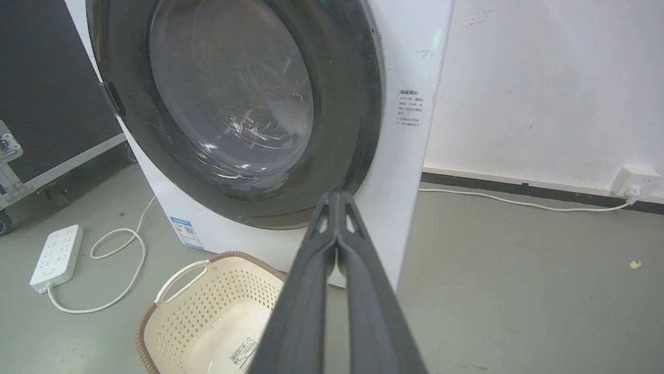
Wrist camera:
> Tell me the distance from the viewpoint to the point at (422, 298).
612 millimeters
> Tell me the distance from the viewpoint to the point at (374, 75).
276 millimeters
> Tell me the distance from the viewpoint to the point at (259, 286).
571 millimeters
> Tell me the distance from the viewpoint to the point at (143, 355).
389 millimeters
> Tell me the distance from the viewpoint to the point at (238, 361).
509 millimeters
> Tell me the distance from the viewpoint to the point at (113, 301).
632 millimeters
